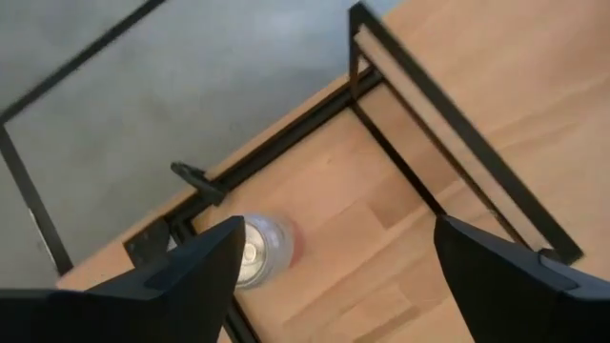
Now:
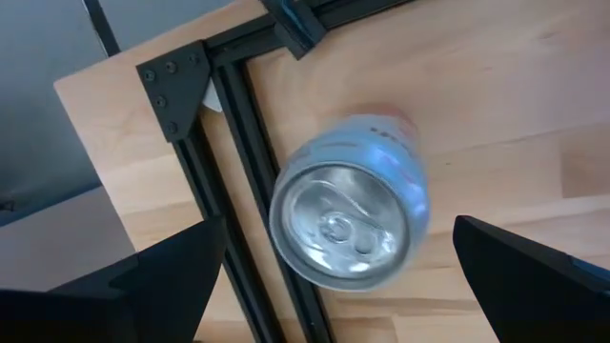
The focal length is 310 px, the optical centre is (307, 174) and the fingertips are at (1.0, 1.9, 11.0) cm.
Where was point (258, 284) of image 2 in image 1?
out of view
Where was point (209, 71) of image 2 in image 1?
[168, 231]
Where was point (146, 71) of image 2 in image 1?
[129, 245]
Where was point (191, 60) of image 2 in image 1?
[157, 228]
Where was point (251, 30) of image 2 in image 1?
[189, 201]
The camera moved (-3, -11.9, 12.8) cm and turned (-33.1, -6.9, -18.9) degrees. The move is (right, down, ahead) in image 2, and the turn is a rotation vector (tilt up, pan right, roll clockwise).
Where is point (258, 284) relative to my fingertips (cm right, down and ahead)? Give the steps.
In image 1: out of view, so can't triangulate
Depth by eye ≈ 29.1 cm
Right of the camera = (x − centre x) × depth ÷ focal length = (258 − 307) × 29.1 ÷ 310 = -4.6 cm
Down from the camera = (y − centre y) × depth ÷ focal length = (284 − 174) × 29.1 ÷ 310 = 10.3 cm
From the fingertips = (right, down, depth) − fingertips = (-4.6, 10.3, 29.1) − (1.0, 1.9, 11.0) = (-5.6, 8.4, 18.1) cm
If I closed now, would that point be between the fingertips? no
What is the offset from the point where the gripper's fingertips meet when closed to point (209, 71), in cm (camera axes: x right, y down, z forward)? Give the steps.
In image 1: (168, 231)
Lens distortion: small
With the camera's turn undone = (168, 231) rotated by (33.1, 6.9, 18.9) degrees = (219, 2)
Shift in y = 2 − 71 = -69 px
Pixels from centre = 2 − 174 = -172 px
Depth = (focal length × move down − pixels from centre × move ahead) ÷ shift = (310 × (-11.9) − (-172) × 12.8) ÷ (-69) = (-3689 − (-2201.6)) ÷ (-69) = -1487.4 ÷ (-69) = 21.6 cm
Right of the camera = (x − centre x) × depth ÷ focal length = (209 − 307) × 21.6 ÷ 310 = -6.8 cm
Down from the camera = (y − centre y) × depth ÷ focal length = (71 − 174) × 21.6 ÷ 310 = -7.2 cm
From the fingertips = (right, down, depth) − fingertips = (-6.8, -7.2, 21.6) − (1.0, 1.9, 11.0) = (-7.8, -9.1, 10.6) cm
If I closed now, would that point be between the fingertips? no
